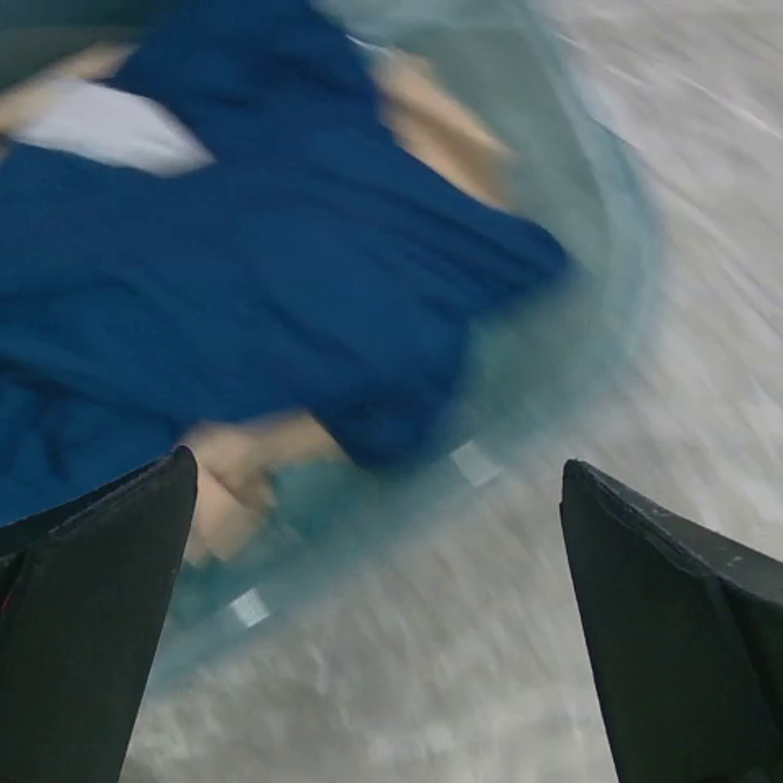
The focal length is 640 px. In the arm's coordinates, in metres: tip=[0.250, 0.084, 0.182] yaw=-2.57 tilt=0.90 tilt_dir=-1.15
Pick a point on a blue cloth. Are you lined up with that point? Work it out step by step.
Blue cloth: pixel (116, 309)
Spot straight below the gripper: (338, 440)
Gap right in the image ≈ -0.079 m
Gap up in the image ≈ 0.047 m
Image right, in the arm's axes = (cos(yaw), sin(yaw)) = (cos(-2.57), sin(-2.57)) = (-0.841, -0.541)
Image up, in the arm's axes = (-sin(yaw), cos(yaw)) = (0.541, -0.841)
Move = gap right * image right + gap up * image up = -0.079 * (-0.841, -0.541) + 0.047 * (0.541, -0.841) = (0.092, 0.003) m
Target = tip + move = (0.250, 0.084) + (0.092, 0.003) = (0.342, 0.087) m
Length of the move = sqrt(0.092^2 + 0.003^2) = 0.092 m
Lined up (within 0.02 m)? 0.092 >= 0.02, so no
